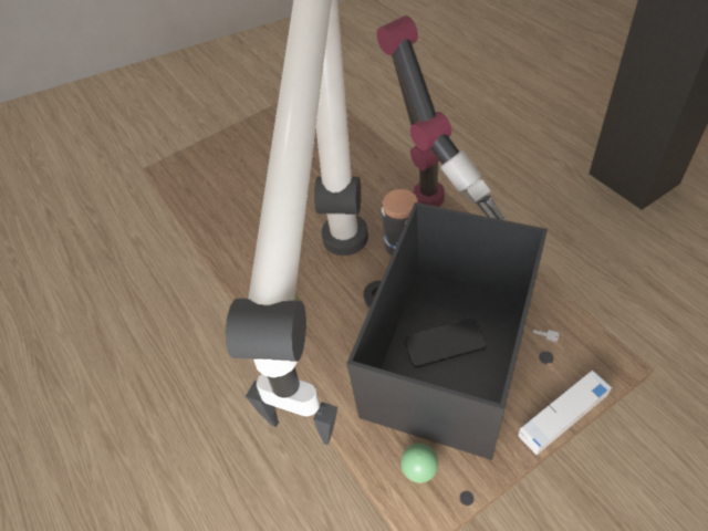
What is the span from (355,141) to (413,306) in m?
0.576

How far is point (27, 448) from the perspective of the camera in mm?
1888

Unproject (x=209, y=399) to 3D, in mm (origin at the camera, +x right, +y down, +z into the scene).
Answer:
(-462, 430, 1929)

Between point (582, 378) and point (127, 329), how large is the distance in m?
1.582

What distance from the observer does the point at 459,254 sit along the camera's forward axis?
1272mm

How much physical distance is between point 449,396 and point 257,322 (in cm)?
34.6

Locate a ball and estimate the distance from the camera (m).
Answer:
(419, 462), 1.041 m

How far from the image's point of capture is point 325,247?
4.696 feet

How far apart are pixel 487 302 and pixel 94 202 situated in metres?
1.895

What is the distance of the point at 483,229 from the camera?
1184 millimetres

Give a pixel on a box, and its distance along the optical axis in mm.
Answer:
[564,412], 1099 mm

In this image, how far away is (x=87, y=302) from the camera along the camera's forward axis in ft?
7.291

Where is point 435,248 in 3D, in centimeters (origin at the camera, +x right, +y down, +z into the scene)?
(17.3, -3.7, 128.4)

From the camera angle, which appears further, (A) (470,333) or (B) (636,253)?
(B) (636,253)

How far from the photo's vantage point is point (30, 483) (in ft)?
5.959

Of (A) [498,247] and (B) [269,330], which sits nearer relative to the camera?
(B) [269,330]

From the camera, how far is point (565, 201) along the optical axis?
2.291 meters

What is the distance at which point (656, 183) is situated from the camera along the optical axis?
7.004 feet
